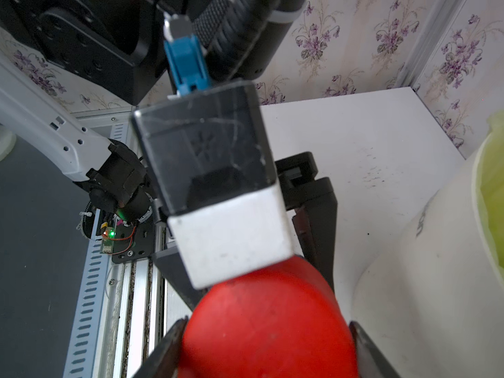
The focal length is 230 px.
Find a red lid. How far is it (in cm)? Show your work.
Location: (267, 353)
Edges: (184, 333), (350, 333)
Span in pixels = 350 - 184 = 166 px
Real span: about 5.9 cm
Distance = focal length * real span / span in pixels = 230 * 5.9 / 166 = 8.2 cm
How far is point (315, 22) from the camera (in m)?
0.554
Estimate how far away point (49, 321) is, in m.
0.372
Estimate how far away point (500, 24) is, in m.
0.483
